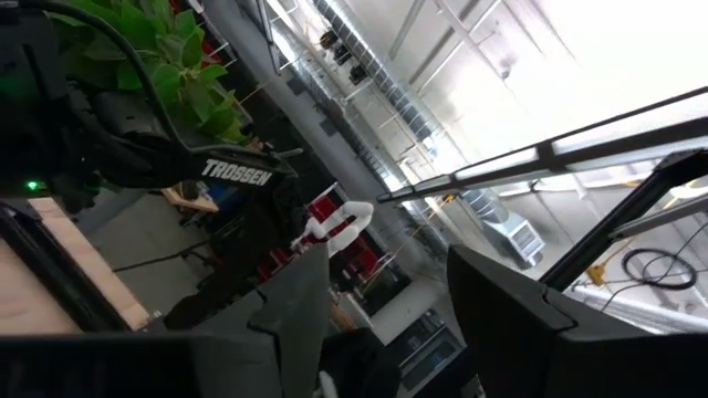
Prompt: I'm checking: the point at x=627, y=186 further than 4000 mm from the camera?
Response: No

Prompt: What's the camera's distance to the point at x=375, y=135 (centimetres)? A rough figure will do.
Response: The point at x=375, y=135 sits about 467 cm away.

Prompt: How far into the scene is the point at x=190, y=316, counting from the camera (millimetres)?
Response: 559 mm from the camera.

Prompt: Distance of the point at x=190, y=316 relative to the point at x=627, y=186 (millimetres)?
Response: Close to 2631 mm.

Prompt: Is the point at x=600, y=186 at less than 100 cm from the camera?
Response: No

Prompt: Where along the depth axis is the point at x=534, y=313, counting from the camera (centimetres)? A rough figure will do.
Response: Approximately 6 cm.

